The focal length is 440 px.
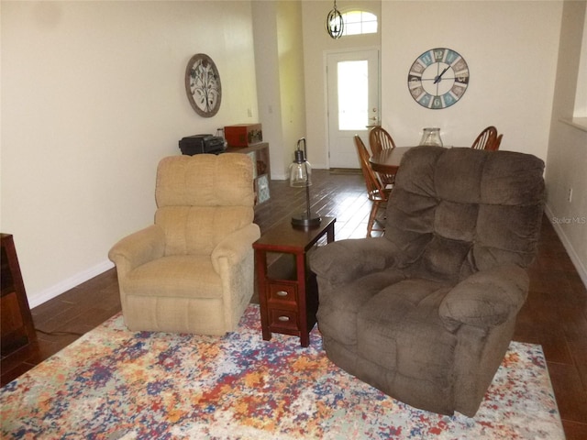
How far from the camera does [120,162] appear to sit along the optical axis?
378 cm

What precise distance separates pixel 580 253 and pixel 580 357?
128cm

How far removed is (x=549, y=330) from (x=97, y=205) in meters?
3.30

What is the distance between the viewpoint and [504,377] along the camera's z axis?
2.09m

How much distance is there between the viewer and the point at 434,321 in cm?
176

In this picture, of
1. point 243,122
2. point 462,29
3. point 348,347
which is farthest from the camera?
point 243,122

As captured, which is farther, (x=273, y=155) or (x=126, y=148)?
(x=273, y=155)

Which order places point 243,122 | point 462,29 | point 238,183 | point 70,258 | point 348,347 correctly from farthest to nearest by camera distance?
point 243,122
point 462,29
point 70,258
point 238,183
point 348,347

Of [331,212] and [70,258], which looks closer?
[70,258]

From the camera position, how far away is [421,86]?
5148mm

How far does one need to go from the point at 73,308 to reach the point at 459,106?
4462 mm

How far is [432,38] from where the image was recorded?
196 inches

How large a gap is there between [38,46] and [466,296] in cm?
307

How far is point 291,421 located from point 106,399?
0.89m

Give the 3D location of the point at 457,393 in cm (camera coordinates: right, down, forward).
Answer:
(65, 69, 175)

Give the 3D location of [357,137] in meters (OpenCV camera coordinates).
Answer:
(0.57, -0.73, 3.93)

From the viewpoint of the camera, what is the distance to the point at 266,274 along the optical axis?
240 cm

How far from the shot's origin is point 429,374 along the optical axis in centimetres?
175

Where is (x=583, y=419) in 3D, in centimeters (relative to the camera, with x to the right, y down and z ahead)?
(119, 82, 180)

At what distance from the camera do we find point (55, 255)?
10.5ft

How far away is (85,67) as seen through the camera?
3.36m

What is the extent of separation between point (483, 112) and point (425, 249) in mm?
3377

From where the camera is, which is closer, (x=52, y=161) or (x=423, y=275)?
(x=423, y=275)
